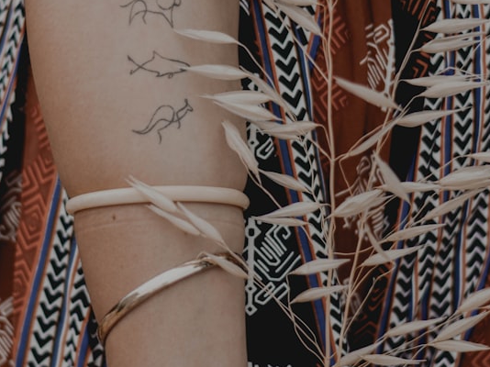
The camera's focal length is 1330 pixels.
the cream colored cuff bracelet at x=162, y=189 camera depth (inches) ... 19.3
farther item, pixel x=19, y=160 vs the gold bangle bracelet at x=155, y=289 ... pixel x=19, y=160
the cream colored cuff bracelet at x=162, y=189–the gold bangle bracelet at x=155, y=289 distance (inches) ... 1.4
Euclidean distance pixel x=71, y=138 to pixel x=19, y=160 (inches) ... 4.9
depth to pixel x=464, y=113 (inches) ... 22.0
